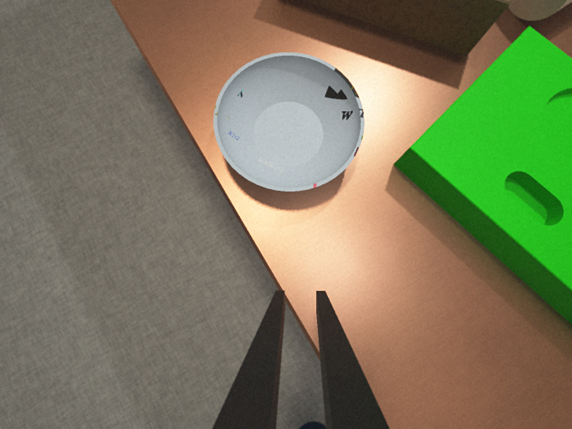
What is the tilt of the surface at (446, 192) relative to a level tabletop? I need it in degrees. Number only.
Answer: 90
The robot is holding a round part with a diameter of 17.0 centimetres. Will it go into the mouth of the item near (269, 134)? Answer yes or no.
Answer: No
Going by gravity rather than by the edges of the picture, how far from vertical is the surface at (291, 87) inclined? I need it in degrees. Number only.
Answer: 55
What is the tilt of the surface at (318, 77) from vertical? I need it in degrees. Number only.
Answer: 43
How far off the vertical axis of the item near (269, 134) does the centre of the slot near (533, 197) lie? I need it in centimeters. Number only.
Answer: 13.5
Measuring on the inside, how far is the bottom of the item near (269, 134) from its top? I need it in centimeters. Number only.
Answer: 1.8
